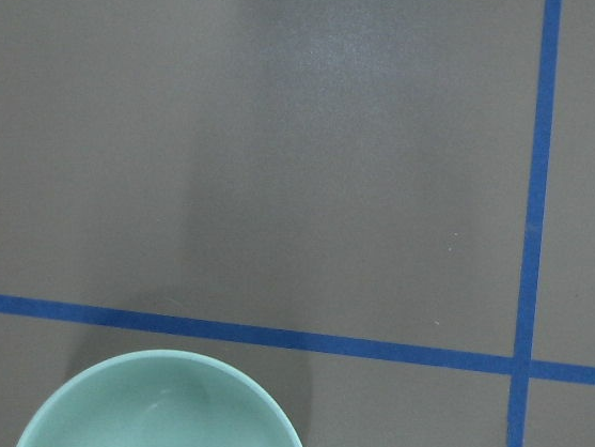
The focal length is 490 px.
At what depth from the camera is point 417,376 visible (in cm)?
26.9

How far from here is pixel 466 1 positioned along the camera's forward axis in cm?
29.0

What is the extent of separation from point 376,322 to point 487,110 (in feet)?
0.452

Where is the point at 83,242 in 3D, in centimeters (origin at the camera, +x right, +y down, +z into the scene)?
(-11.9, 1.0, 27.8)

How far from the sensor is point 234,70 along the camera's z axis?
287mm

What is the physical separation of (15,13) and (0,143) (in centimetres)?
7.7

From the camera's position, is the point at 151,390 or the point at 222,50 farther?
the point at 222,50

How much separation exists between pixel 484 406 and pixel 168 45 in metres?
0.271

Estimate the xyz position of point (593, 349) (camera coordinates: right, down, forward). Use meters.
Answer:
(0.165, 0.070, 0.270)

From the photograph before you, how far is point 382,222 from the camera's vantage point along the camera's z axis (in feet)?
0.911

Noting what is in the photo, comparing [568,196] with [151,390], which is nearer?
[151,390]

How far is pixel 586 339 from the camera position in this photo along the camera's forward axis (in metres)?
0.270

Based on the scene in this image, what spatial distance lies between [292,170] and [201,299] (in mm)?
88

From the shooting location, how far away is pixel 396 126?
28.3 cm

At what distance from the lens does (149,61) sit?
0.945ft

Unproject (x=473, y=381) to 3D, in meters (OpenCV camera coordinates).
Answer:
(0.097, 0.087, 0.268)

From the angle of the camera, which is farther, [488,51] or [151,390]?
[488,51]

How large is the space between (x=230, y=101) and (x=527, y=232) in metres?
0.185

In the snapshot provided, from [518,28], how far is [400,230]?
13.9cm

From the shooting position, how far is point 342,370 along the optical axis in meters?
0.270

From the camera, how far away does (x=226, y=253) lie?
0.908ft
